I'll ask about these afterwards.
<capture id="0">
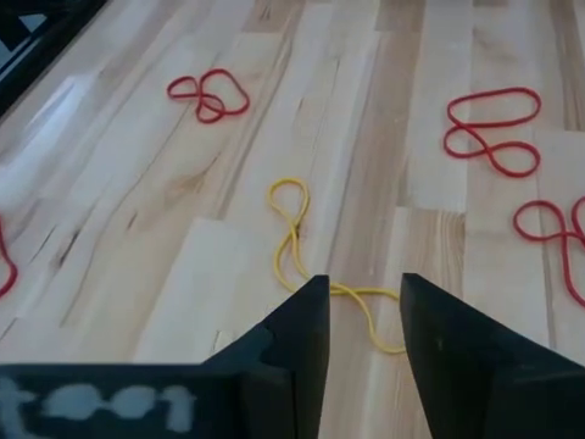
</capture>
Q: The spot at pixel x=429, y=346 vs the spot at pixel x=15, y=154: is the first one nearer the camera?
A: Yes
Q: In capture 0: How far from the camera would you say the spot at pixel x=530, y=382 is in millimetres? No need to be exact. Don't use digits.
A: Forty-seven millimetres
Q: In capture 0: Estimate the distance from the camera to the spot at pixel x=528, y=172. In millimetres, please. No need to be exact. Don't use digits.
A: Two hundred forty-four millimetres
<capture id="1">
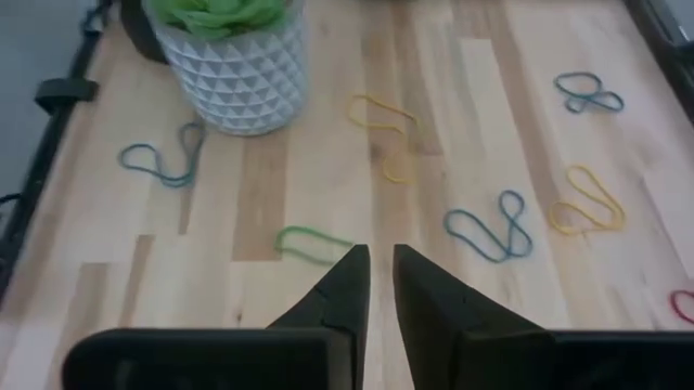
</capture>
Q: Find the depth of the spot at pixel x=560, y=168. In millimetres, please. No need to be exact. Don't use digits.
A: Three hundred ninety millimetres
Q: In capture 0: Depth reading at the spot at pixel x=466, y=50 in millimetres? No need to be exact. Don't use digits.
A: Three hundred twenty-three millimetres
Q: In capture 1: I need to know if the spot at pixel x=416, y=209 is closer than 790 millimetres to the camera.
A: Yes
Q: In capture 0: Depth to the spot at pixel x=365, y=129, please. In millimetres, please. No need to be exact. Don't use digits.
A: Two hundred ninety-three millimetres
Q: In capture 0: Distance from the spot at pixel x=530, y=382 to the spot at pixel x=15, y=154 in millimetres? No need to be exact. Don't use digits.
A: Four hundred five millimetres
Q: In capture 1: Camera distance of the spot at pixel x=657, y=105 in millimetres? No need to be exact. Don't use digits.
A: Four hundred forty millimetres
